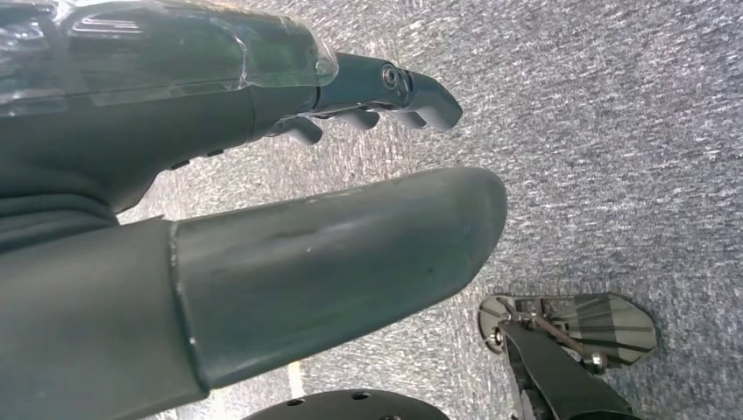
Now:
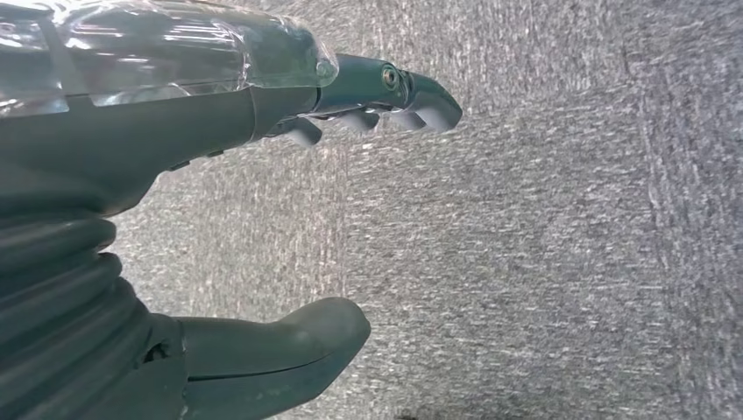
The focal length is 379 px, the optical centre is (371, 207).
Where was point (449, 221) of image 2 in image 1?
[518, 82]
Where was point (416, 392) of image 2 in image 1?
[506, 268]
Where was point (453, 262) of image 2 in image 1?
[528, 126]
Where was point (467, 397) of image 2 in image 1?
[562, 263]
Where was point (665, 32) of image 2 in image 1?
out of view
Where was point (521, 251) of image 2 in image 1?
[609, 93]
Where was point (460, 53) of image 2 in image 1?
out of view
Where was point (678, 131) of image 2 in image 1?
out of view
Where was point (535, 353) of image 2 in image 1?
[639, 203]
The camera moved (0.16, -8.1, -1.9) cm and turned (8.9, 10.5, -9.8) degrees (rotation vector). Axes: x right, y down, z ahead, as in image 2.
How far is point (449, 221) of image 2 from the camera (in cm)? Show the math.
Match in image 1: (518, 82)
Lens distortion: small
Corrected for the turn = (518, 82) rotated by (-8.9, -10.5, 9.8) degrees = (452, 168)
Parallax in y = 168 - 221 = -53 px
Pixels from centre = 168 - 207 = -39 px
Depth = (focal length * move down - pixels from centre * move ahead) / parallax = (379 * (-8.1) - (-39) * (-1.9)) / (-53) = (-3069.9 - 74.1) / (-53) = -3144 / (-53) = 59.3 cm
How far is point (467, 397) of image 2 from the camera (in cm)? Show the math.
Match in image 1: (562, 263)
Lens distortion: small
Corrected for the turn = (562, 263) rotated by (-8.9, -10.5, 9.8) degrees = (471, 344)
Parallax in y = 344 - 397 = -53 px
Pixels from centre = 344 - 207 = 137 px
Depth = (focal length * move down - pixels from centre * move ahead) / parallax = (379 * (-8.1) - 137 * (-1.9)) / (-53) = (-3069.9 - (-260.3)) / (-53) = -2809.6 / (-53) = 53.0 cm
